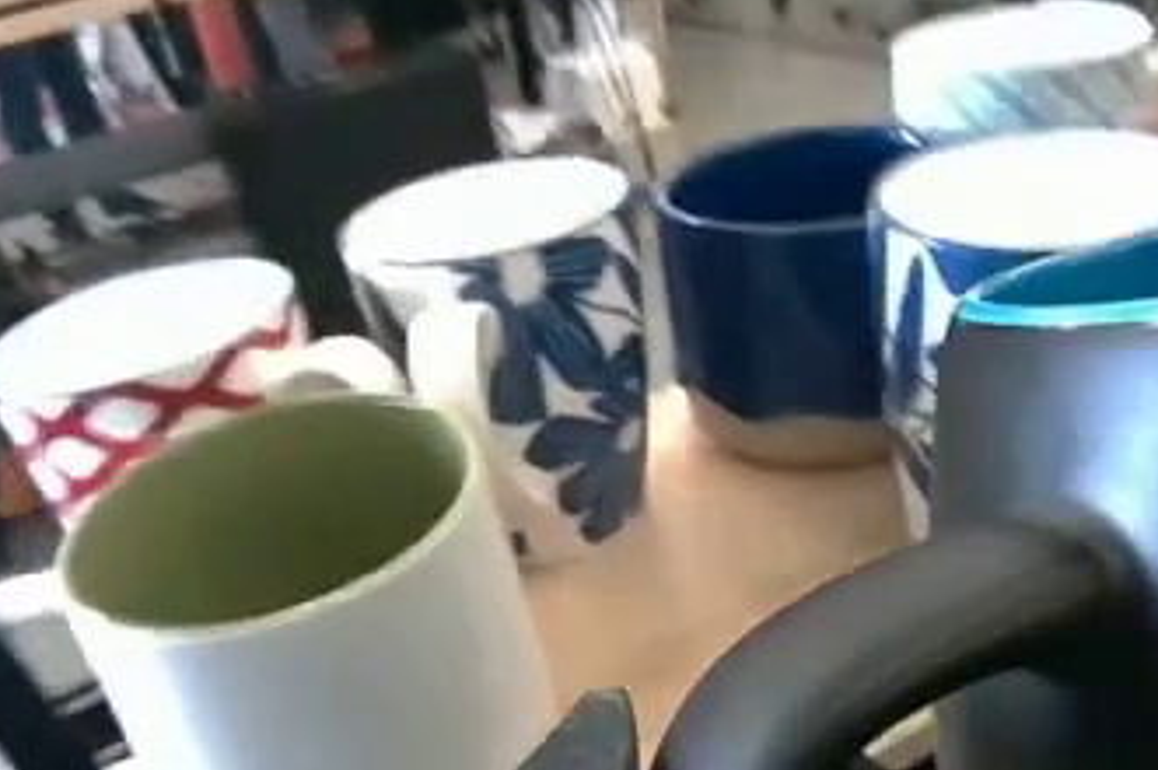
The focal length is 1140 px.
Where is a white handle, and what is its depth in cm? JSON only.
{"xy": [330, 369], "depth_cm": 29.7}
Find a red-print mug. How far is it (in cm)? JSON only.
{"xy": [166, 344], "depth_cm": 29.1}
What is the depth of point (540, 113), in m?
3.138
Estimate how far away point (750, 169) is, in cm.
40.1
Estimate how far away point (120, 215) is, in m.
2.498
